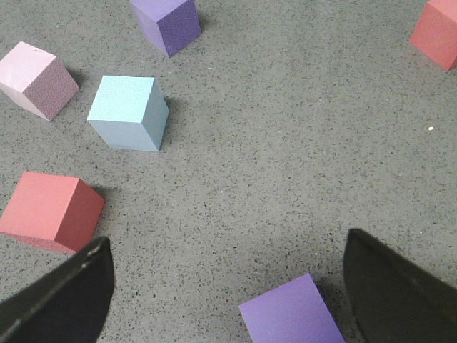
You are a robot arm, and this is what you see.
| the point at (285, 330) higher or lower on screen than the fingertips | Lower. |
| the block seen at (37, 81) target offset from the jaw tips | Left: 22 cm, up: 2 cm, forward: 31 cm. |
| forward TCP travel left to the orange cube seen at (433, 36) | 34 cm. |
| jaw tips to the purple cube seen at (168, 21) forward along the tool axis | 37 cm. |
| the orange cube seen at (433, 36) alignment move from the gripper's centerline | Right: 24 cm, up: 6 cm. |
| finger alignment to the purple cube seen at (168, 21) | Left: 8 cm, up: 8 cm. |
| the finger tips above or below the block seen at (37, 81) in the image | Below. |
